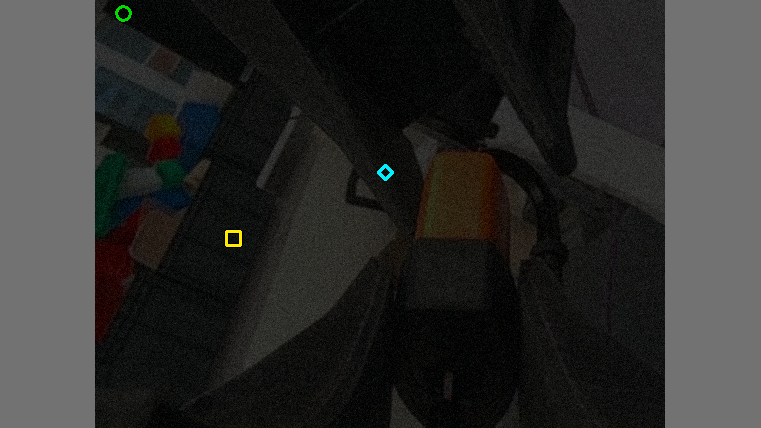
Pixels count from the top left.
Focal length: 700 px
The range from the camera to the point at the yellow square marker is 2702 mm.
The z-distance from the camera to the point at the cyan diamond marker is 200 mm.
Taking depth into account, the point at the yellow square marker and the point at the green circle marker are 1796 mm apart.
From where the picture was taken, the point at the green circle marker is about 952 mm away.
